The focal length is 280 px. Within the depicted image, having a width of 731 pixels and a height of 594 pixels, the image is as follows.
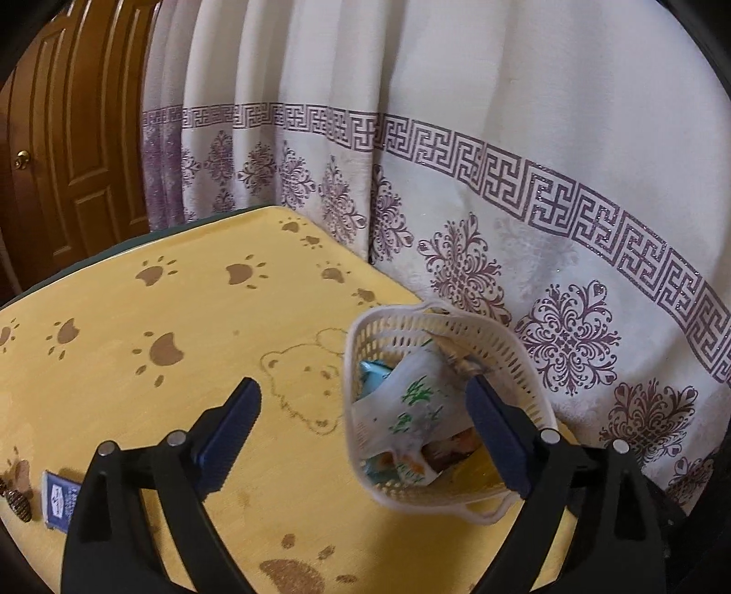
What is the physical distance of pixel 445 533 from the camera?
0.157 metres

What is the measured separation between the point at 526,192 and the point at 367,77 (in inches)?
8.38

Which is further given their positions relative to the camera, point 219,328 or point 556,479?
point 219,328

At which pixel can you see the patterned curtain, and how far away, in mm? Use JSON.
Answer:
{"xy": [502, 136], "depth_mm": 176}

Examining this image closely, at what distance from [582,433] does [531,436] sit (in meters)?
0.271

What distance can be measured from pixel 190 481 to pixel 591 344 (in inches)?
12.18

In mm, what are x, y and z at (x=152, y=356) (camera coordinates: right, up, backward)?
(-210, -54, -219)

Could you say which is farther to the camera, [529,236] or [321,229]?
[321,229]

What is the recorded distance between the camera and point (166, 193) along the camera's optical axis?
2.098 feet

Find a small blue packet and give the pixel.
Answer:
[60, 500]

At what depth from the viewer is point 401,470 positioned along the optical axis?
0.137 meters

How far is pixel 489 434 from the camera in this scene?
8.6 cm

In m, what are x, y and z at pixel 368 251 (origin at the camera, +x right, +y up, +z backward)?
(0.008, 0.074, -0.412)

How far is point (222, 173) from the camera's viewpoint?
1.928 ft

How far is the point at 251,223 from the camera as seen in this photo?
0.432m

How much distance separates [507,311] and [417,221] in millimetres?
149

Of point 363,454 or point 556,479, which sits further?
point 363,454

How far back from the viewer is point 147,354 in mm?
218

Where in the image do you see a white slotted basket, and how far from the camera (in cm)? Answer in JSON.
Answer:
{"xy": [516, 360], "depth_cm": 22.8}

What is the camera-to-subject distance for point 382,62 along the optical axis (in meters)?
0.245
